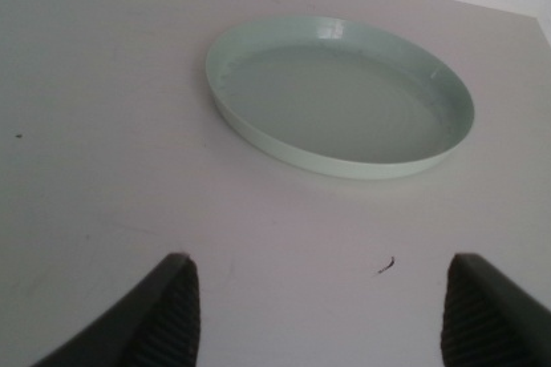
Q: remaining gripper advance to the mint green bowl at (335, 93)? Use cm. Use a full sentence.
A: In the pointing direction, the distance still to close between the jaws and the mint green bowl at (335, 93) is 31.2 centimetres.
Q: What side-to-side motion aligns the claw with the mint green bowl at (335, 93)? Use cm. Use a full sentence.
A: The TCP must translate sideways to align with the mint green bowl at (335, 93), by 2.3 centimetres right.
